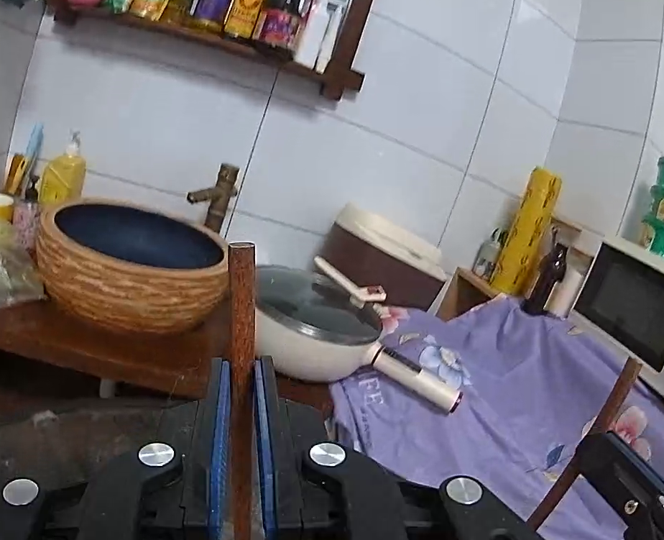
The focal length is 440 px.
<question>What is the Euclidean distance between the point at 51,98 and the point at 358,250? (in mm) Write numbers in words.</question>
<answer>Seven hundred ninety-eight millimetres</answer>
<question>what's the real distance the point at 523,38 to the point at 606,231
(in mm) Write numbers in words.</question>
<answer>Six hundred ten millimetres</answer>
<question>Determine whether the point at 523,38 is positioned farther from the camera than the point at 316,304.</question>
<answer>Yes</answer>
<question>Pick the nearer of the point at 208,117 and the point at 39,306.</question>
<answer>The point at 39,306</answer>
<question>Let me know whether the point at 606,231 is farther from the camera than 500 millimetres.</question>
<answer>Yes</answer>
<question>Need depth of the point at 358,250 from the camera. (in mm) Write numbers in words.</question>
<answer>Nine hundred fifty-eight millimetres</answer>
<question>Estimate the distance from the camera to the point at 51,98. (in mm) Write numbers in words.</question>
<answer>Eight hundred twenty millimetres</answer>
